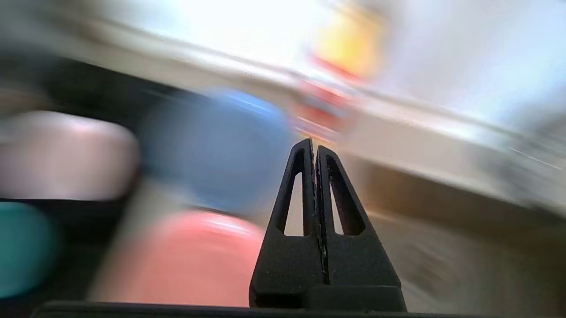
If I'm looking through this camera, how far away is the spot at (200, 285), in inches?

approximately 15.0 inches

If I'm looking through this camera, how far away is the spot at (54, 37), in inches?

approximately 19.3 inches

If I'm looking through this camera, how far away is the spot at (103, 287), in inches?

approximately 14.3 inches

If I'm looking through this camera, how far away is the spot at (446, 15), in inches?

approximately 14.1 inches

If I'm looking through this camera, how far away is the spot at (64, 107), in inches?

approximately 18.0 inches

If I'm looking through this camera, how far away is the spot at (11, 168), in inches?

approximately 15.7 inches

